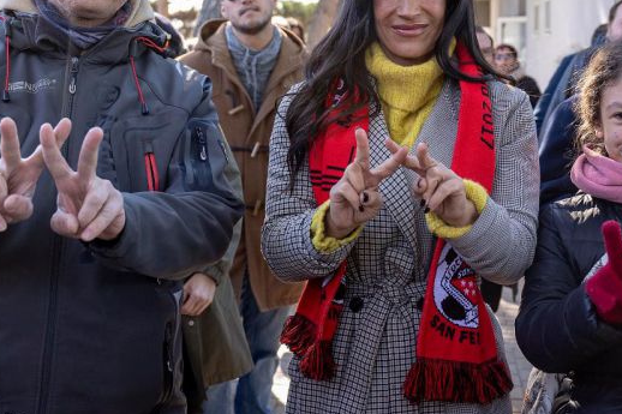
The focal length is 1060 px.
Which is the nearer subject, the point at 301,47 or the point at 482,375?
the point at 482,375

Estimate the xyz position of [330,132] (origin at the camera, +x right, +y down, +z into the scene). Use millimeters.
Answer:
(49, -183, 2600)

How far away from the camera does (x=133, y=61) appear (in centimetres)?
246

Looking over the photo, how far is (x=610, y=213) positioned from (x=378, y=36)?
739 millimetres

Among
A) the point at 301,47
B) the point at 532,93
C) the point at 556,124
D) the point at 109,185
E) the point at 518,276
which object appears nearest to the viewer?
the point at 109,185

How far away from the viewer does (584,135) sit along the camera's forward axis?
2853mm

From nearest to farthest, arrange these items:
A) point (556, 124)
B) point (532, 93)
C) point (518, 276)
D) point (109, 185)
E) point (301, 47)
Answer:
point (109, 185), point (518, 276), point (556, 124), point (301, 47), point (532, 93)

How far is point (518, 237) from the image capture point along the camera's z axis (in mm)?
2463

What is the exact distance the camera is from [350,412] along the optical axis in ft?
8.36

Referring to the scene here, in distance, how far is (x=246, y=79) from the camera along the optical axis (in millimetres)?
4993

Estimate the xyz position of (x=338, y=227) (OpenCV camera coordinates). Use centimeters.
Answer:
(6, 5, 238)

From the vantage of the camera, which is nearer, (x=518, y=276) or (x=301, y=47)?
(x=518, y=276)

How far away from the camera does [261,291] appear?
4839 mm

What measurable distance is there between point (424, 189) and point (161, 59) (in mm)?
718

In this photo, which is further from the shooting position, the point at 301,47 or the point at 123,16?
the point at 301,47

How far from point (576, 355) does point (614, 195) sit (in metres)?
0.43

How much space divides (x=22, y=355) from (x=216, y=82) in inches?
114

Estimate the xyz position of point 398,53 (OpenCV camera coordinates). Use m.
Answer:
(0.22, -0.39, 2.67)

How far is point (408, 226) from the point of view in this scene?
101 inches

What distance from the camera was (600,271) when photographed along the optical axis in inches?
89.8

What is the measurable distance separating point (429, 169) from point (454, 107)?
1.28 feet

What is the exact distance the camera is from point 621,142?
2.67 metres

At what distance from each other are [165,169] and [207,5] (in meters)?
7.05
